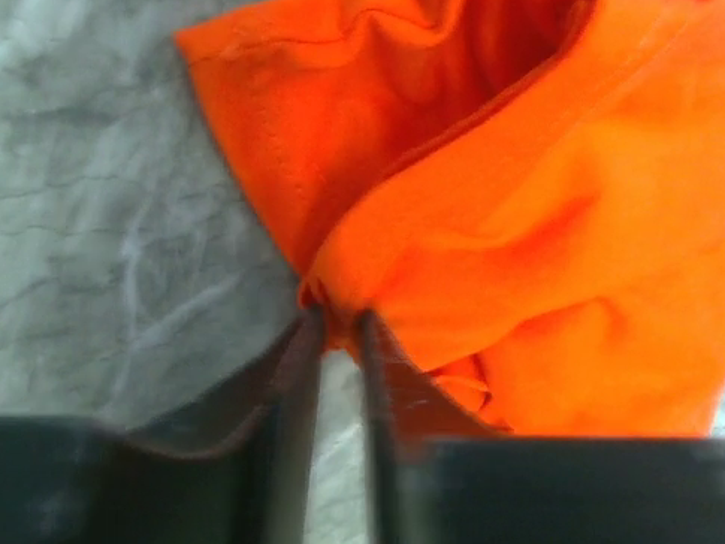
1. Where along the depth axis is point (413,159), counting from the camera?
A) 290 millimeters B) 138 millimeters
B) 138 millimeters
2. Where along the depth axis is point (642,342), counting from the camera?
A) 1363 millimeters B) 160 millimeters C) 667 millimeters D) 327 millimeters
B) 160 millimeters
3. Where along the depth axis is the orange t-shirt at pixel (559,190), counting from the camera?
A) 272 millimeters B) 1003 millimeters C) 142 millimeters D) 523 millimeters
C) 142 millimeters
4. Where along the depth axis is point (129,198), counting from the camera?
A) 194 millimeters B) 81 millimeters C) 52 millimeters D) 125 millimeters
D) 125 millimeters
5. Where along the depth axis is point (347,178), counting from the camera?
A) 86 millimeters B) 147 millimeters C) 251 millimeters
B) 147 millimeters
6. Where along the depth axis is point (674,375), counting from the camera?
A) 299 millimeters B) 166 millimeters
B) 166 millimeters
